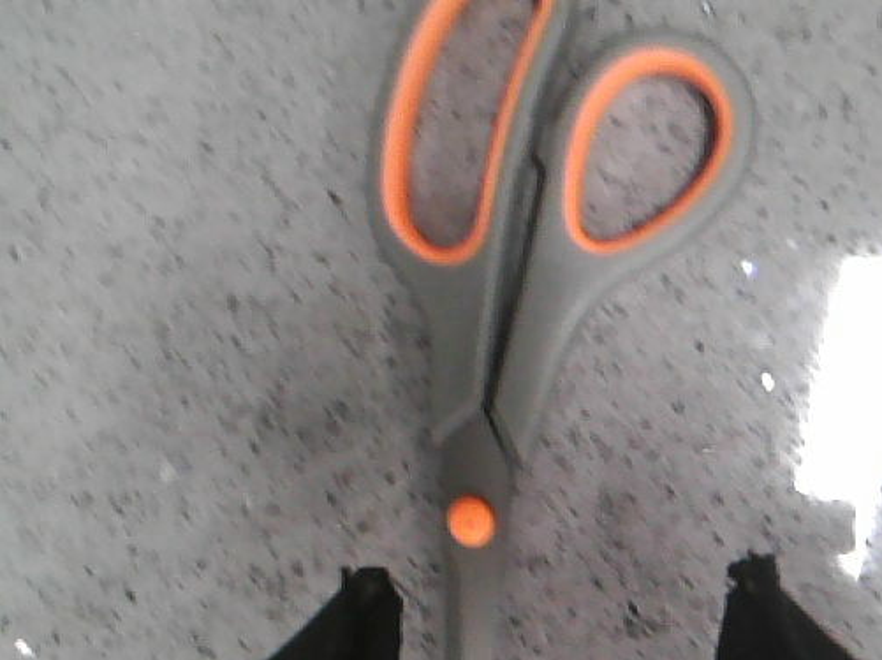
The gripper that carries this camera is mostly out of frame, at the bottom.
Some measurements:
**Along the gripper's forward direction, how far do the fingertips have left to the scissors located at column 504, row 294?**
9 cm.

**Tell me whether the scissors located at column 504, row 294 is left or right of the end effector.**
Left.

